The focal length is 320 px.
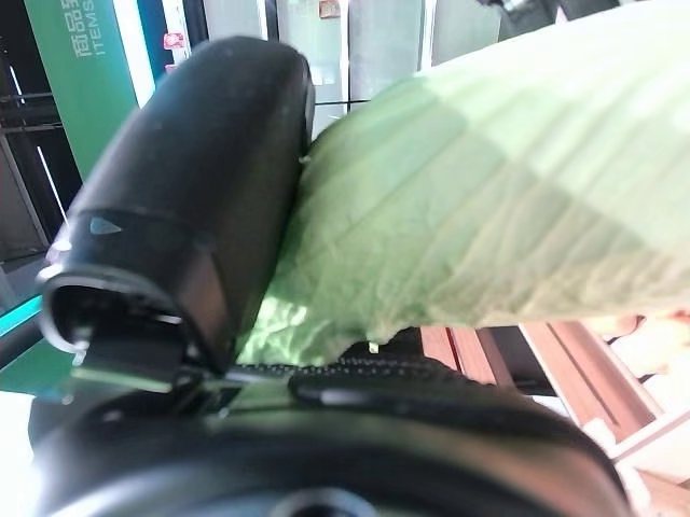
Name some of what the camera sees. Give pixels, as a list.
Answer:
- cabbage leaf [485, 195]

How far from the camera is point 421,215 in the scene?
0.08 meters
